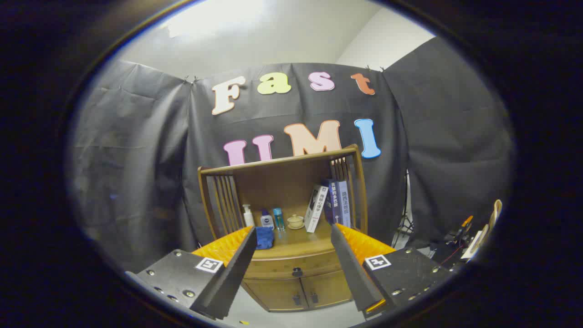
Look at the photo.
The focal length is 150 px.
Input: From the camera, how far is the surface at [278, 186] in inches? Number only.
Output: 31.4
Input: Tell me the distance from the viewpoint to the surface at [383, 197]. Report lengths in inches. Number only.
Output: 36.0
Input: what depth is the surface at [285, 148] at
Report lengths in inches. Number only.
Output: 33.9
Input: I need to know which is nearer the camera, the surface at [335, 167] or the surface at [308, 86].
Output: surface at [335, 167]
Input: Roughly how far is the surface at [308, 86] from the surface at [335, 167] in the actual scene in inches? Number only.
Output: 28.8
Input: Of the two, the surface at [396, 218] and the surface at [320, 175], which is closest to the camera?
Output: surface at [320, 175]
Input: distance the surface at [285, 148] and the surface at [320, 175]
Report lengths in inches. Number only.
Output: 10.6
